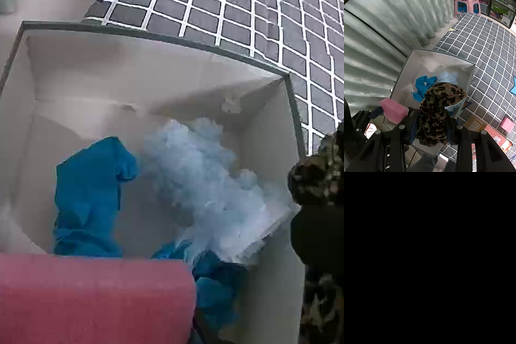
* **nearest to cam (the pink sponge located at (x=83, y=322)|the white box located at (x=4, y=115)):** The pink sponge
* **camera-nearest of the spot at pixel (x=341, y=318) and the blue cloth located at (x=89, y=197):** The spot at pixel (x=341, y=318)
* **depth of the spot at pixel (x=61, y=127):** 0.280 m
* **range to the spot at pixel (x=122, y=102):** 0.299 m
